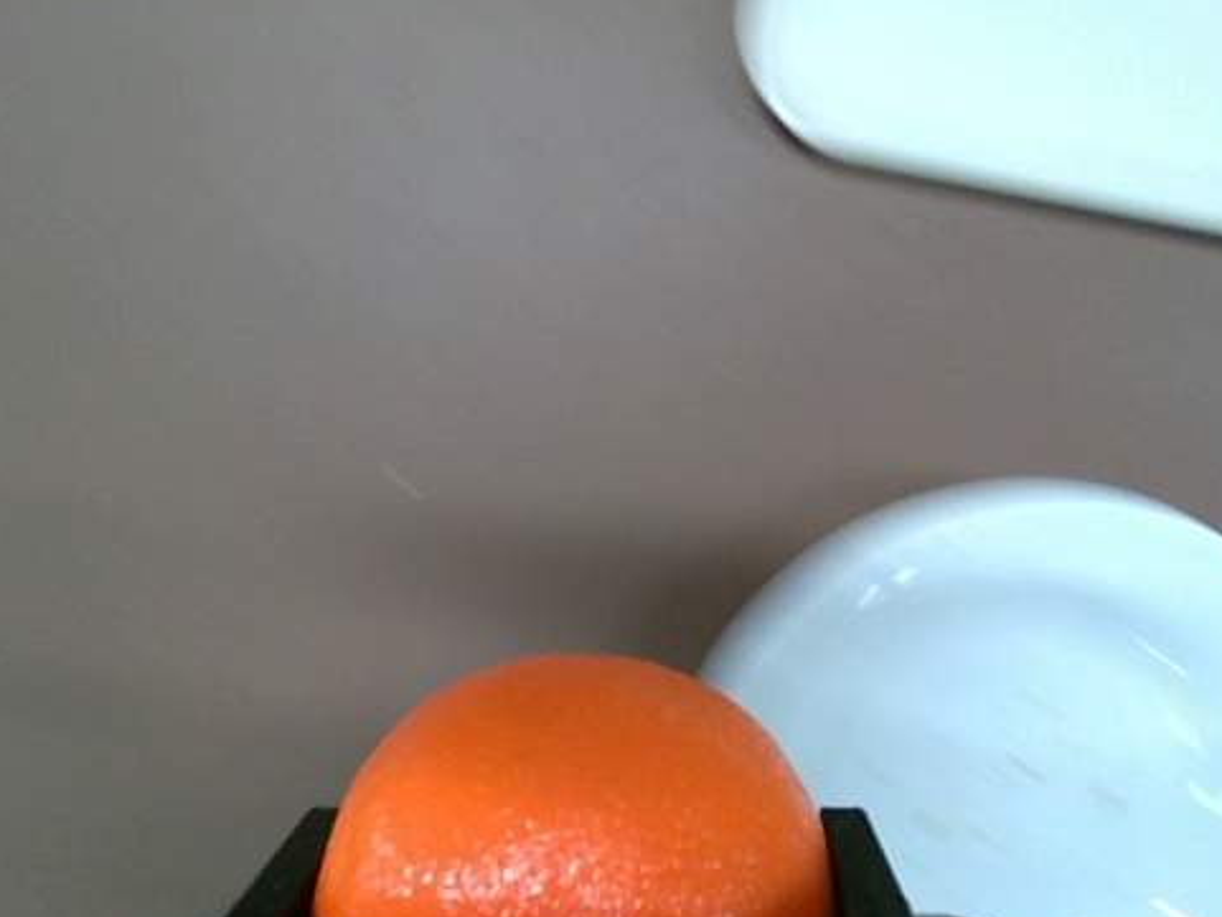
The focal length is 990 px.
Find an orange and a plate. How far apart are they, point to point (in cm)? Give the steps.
Orange: at (575, 875), depth ≈ 12.3 cm
Plate: at (1101, 735), depth ≈ 32.1 cm
Difference across the image ≈ 16.1 cm
Depth difference = 32.1 - 12.3 = 19.8 cm
Straight-line distance = √(difference across the image² + depth difference²) = √(16.1² + 19.8²) = 25.5 cm
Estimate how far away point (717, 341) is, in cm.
32.1
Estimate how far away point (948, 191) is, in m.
0.316
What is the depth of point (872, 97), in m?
0.307
